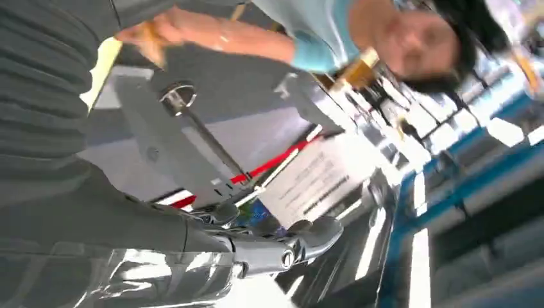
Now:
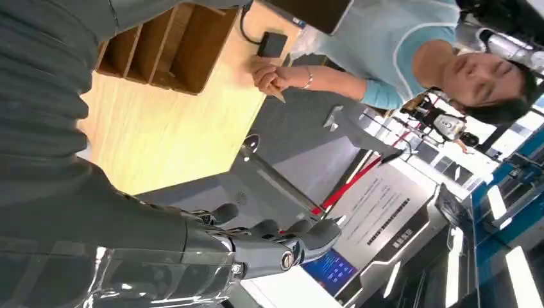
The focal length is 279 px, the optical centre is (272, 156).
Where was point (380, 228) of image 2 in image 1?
[318, 200]
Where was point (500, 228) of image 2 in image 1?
[416, 214]
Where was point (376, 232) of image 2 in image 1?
[313, 203]
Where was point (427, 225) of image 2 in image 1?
[359, 203]
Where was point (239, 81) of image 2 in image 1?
out of view
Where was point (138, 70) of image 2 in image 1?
out of view
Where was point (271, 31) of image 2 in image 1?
out of view
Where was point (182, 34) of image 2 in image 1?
out of view
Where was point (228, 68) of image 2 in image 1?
out of view
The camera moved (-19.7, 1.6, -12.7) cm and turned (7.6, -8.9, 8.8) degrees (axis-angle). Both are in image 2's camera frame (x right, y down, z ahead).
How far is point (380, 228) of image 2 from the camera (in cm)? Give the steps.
In image 1: (318, 200)
Lens distortion: small
Without the rotation = (318, 200) rotated by (-7.6, 8.9, -8.8) degrees = (376, 230)
Disparity in x = 376 - 380 = -4 px, too small to triangulate
Depth by eye ≈ 708.0 cm
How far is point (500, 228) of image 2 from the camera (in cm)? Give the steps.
In image 1: (416, 214)
Lens distortion: small
Without the rotation = (416, 214) rotated by (-7.6, 8.9, -8.8) degrees = (494, 232)
Disparity in x = 494 - 500 = -6 px, too small to triangulate
Depth by eye ≈ 382.0 cm
